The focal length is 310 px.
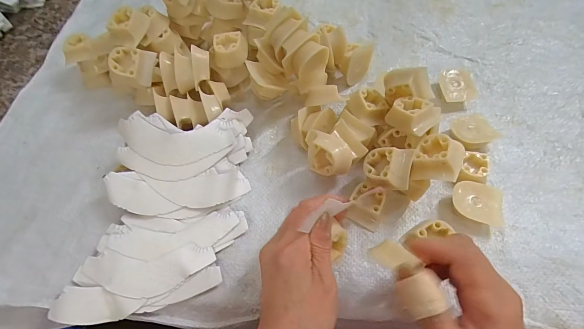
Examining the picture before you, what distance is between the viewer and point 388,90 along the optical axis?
0.303 meters

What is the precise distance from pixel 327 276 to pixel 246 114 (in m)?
0.188

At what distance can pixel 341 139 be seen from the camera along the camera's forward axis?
0.951ft

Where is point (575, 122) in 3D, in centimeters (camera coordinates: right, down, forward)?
(31.5, -4.6, 34.0)

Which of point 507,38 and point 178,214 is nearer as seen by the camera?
point 178,214

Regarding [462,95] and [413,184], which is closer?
[413,184]

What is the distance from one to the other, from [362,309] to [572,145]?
28.5 cm

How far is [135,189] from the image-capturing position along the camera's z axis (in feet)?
0.961

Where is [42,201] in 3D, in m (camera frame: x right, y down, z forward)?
(-0.256, 0.037, 0.313)

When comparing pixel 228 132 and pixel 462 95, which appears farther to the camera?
pixel 462 95

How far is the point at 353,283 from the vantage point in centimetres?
27.1

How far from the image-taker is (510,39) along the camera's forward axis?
0.407 m

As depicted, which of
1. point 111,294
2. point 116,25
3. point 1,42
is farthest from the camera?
point 1,42

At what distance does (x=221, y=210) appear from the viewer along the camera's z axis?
0.305 metres

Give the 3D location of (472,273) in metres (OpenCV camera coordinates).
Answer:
(0.107, 0.064, 0.181)

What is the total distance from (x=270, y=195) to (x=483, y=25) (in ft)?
1.235

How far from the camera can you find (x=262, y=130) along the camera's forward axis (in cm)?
34.6

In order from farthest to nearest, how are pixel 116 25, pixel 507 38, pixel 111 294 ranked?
pixel 507 38 → pixel 116 25 → pixel 111 294

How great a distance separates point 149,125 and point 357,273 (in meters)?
0.239

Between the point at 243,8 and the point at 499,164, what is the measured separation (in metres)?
0.331

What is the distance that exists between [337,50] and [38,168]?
0.351m

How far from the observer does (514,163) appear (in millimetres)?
320

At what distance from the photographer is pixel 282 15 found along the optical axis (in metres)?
0.301
